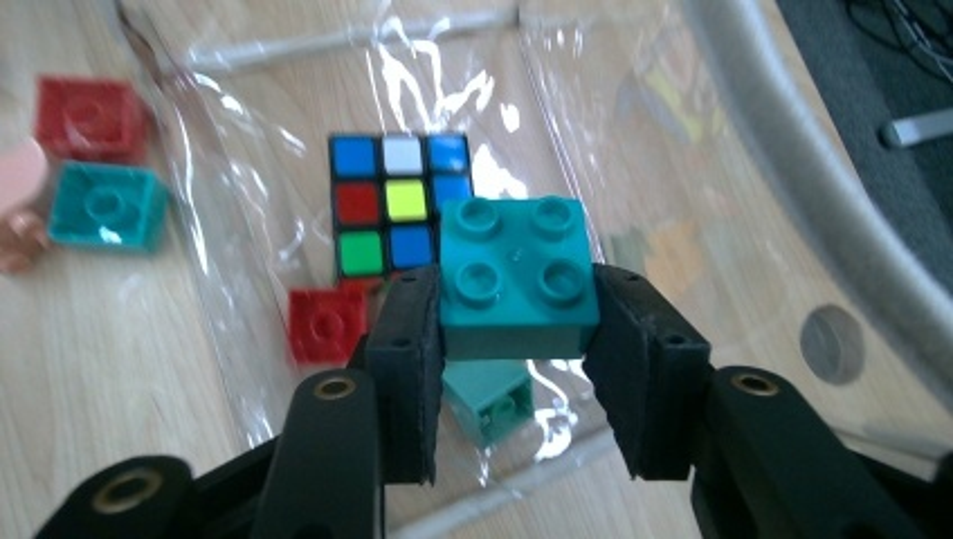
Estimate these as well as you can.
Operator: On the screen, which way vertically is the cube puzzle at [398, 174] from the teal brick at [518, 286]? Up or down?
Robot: up
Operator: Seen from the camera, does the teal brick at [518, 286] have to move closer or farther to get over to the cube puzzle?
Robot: farther
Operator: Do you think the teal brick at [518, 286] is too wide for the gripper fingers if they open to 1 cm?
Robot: yes
